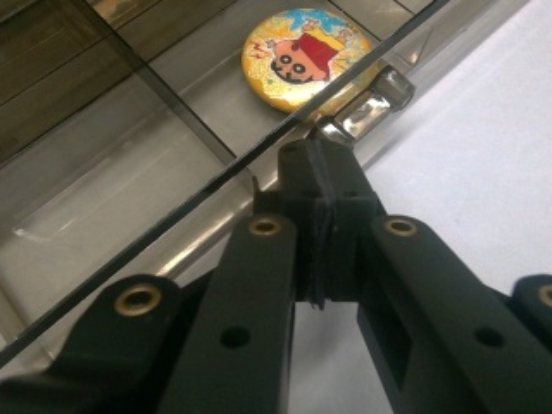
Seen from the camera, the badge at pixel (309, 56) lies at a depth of 12.5 cm.
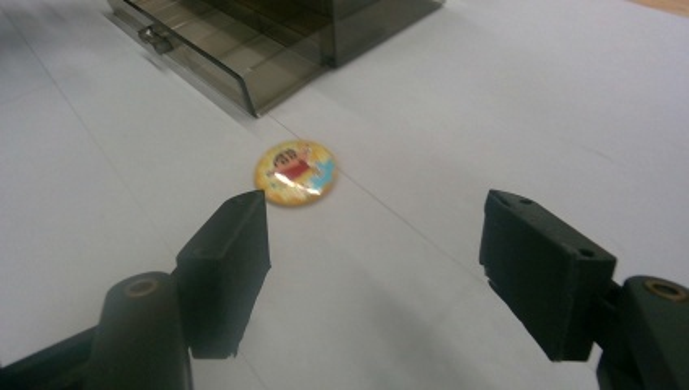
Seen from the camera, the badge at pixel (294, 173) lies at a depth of 18.6 cm.
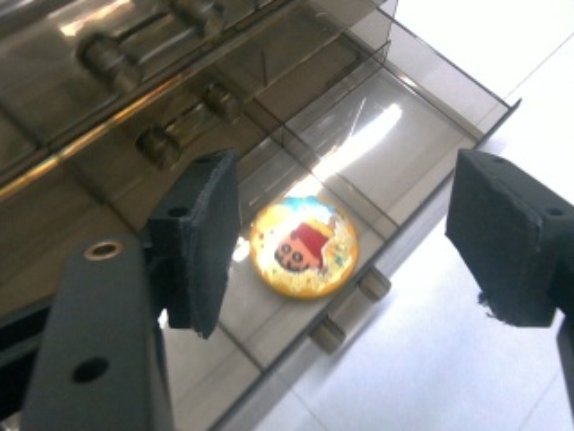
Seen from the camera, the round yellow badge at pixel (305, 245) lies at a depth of 15.6 cm.
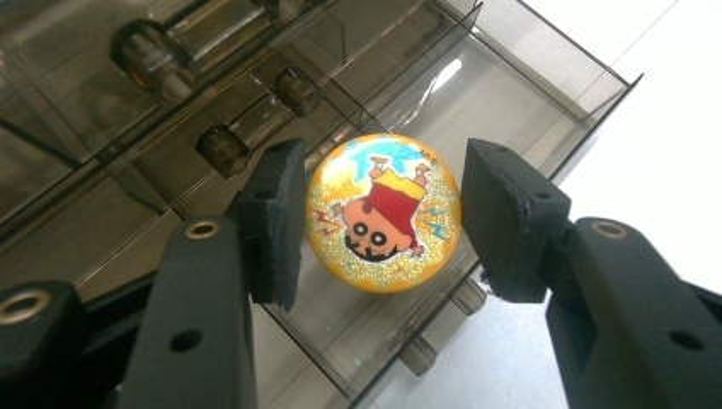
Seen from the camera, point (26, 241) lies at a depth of 7.4 cm.
